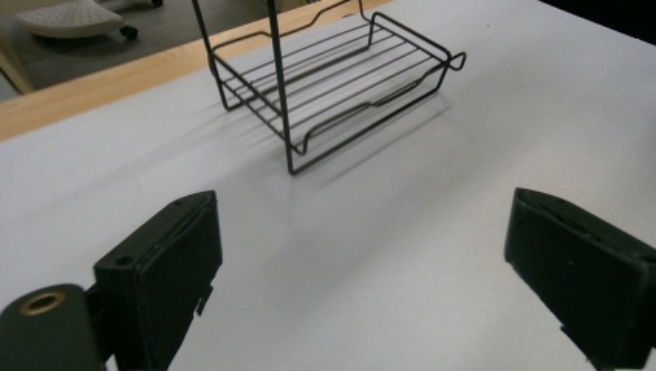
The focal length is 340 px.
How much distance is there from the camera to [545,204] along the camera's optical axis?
0.082 metres

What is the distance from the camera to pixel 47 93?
0.363 metres

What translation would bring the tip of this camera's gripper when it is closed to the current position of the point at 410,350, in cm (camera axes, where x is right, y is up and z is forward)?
(4.0, -9.1, 8.6)

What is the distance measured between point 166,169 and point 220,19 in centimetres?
168.2

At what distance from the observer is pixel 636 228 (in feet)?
0.857

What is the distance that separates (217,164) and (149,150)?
6.3cm

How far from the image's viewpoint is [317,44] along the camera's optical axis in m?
0.411

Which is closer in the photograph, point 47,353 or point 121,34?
point 47,353

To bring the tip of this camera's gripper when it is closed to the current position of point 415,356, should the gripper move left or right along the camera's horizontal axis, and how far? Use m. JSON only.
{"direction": "right", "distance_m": 0.042}

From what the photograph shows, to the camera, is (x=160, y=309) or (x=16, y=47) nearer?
(x=160, y=309)

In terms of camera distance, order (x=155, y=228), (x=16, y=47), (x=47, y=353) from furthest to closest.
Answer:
1. (x=16, y=47)
2. (x=155, y=228)
3. (x=47, y=353)

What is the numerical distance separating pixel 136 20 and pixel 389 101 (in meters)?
1.775

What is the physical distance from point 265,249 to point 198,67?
27.4 centimetres

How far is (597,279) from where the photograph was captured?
6.7 cm

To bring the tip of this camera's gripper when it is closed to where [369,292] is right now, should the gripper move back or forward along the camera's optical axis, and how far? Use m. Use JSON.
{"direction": "forward", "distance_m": 0.107}

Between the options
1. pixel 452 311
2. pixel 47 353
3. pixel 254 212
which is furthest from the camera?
pixel 254 212

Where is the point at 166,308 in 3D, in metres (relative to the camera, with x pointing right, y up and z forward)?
(-0.031, -0.024, 0.065)

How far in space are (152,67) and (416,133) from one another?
0.319 meters

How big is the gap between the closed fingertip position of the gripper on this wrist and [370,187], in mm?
165

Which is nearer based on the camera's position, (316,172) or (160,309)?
(160,309)

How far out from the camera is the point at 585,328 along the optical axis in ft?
0.233

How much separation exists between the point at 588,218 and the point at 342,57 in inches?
14.13

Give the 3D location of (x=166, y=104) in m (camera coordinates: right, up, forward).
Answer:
(-0.160, 0.080, 0.330)

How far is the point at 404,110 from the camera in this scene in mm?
341

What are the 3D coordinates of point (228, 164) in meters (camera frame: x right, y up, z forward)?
(-0.085, 0.018, 0.285)

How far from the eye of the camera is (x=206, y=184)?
27.1cm

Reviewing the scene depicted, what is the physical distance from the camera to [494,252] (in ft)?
0.797
